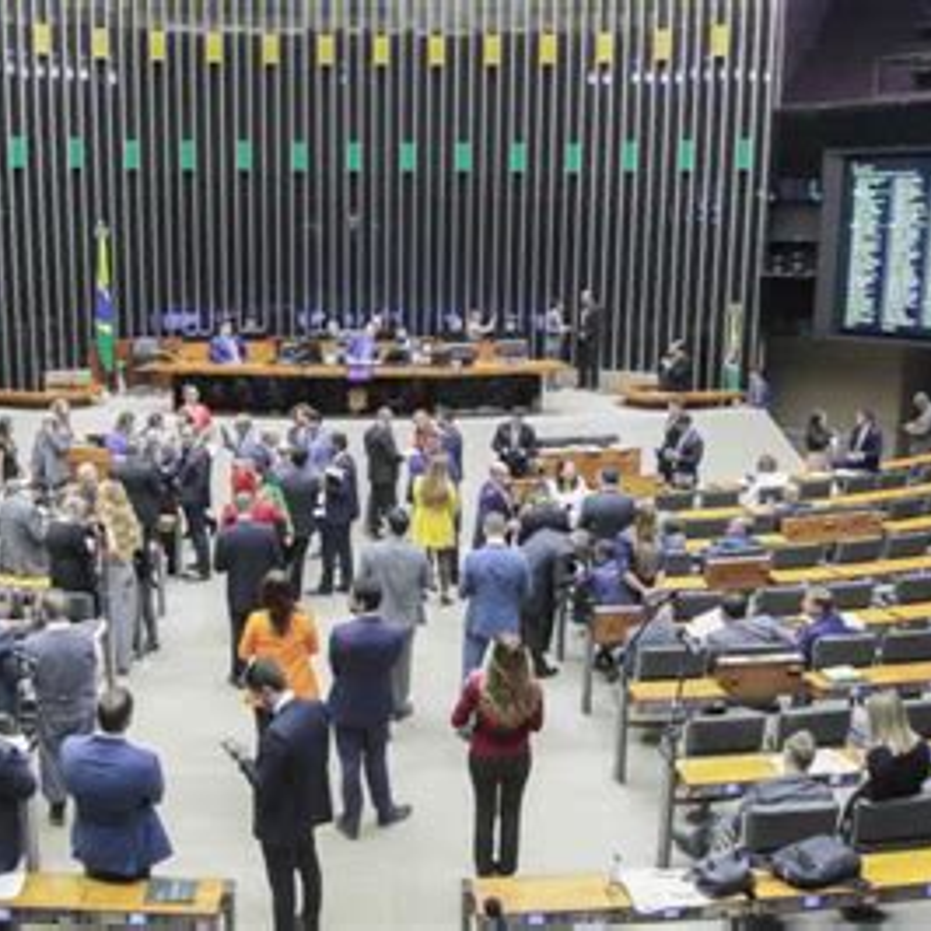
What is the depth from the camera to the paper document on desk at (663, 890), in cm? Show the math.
Opposite edges: (628, 898), (711, 899)
Actual size across the view ~ 31.6 cm
Size in pixels = sqrt((711 - 628)**2 + (899 - 898)**2) = 83 px
Focal length ~ 1390 px
Depth = focal length * actual size / size in pixels = 1390 * 31.6 / 83 = 529.2 cm
